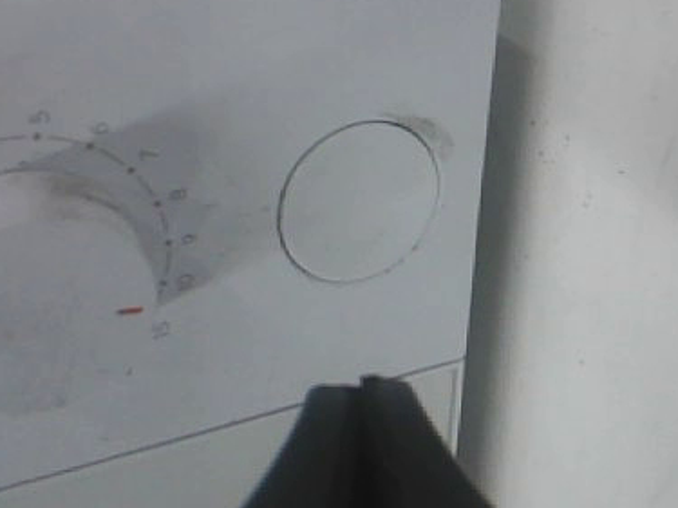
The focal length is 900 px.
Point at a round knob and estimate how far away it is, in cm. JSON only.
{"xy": [35, 293], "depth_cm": 14.0}
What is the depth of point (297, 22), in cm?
15.7
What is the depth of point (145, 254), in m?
0.161
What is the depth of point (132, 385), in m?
0.175
